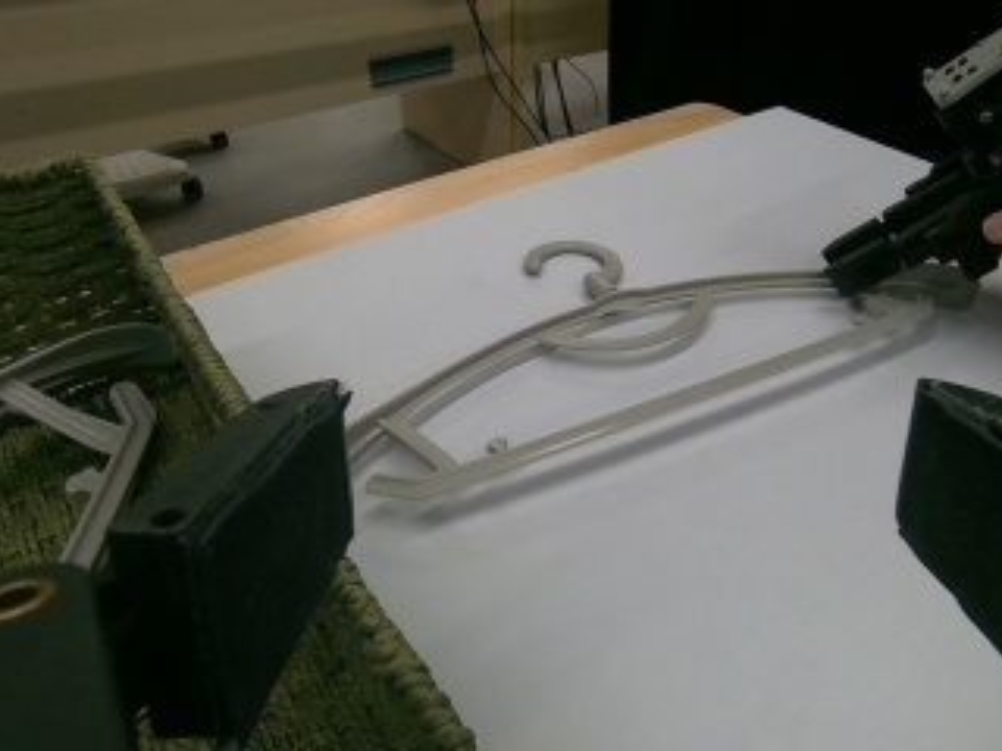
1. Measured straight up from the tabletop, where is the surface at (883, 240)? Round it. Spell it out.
four centimetres
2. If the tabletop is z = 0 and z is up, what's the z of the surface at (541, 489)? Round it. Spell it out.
zero centimetres
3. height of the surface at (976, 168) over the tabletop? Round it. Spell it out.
nine centimetres
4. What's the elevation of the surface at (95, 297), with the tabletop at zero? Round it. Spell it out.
five centimetres
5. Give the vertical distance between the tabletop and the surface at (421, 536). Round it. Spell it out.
zero centimetres
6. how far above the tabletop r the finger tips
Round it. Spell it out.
sixteen centimetres
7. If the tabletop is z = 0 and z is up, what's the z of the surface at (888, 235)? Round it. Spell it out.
four centimetres
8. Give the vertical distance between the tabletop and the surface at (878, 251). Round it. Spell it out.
four centimetres
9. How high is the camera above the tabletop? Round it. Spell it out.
twenty-four centimetres
